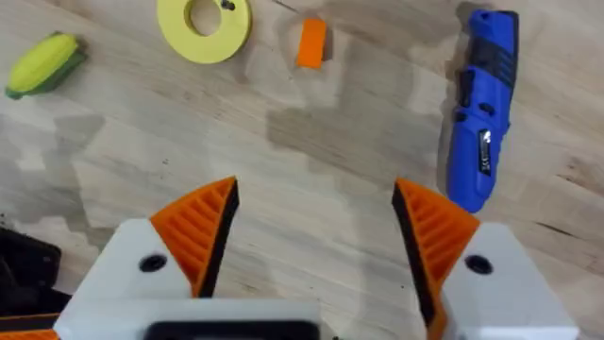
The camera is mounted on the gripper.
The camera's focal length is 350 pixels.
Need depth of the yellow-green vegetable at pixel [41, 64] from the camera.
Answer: 13.3 inches
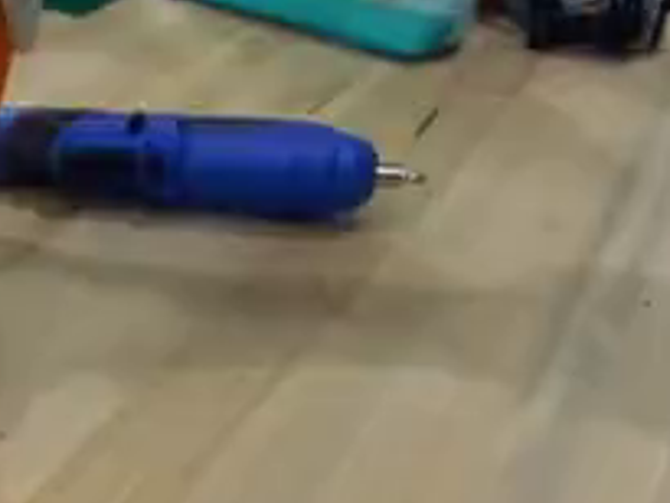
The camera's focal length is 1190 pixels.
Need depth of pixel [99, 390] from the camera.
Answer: 17.8 inches
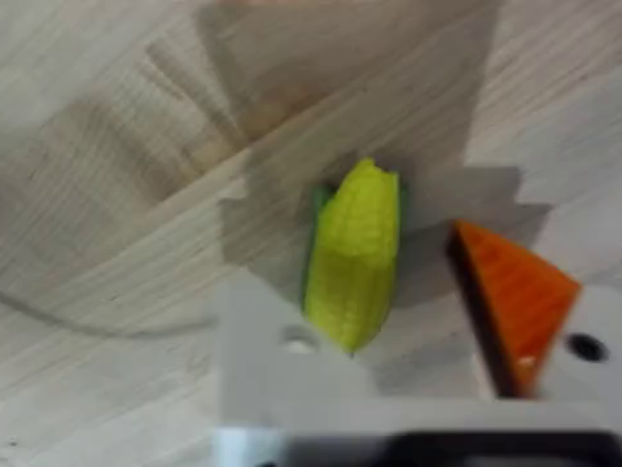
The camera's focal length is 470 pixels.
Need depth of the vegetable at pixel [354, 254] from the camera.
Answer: 6.4 inches
